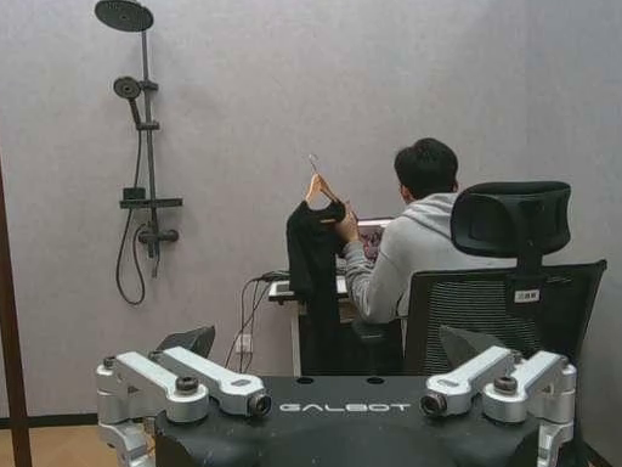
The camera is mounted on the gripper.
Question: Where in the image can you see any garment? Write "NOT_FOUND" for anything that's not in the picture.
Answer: (314,249)

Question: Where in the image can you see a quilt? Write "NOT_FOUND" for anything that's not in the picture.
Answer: NOT_FOUND

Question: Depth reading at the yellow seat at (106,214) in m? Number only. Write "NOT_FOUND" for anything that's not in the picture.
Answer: NOT_FOUND

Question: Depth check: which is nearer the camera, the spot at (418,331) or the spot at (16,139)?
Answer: spot at (418,331)

